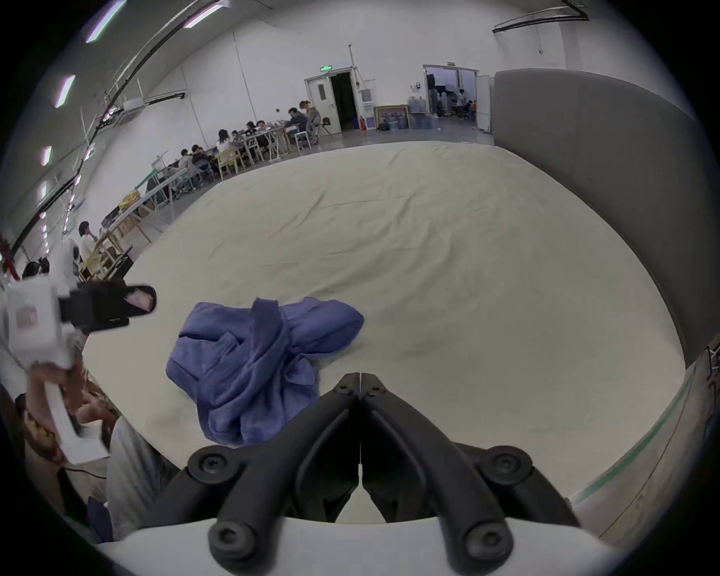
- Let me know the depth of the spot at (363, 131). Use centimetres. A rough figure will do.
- 543 cm
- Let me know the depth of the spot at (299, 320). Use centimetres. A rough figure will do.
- 24 cm
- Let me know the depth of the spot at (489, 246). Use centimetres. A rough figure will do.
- 34 cm
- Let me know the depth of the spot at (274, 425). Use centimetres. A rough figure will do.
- 14 cm
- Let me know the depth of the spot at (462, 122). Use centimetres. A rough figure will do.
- 549 cm
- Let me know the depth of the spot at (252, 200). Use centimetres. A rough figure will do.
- 71 cm
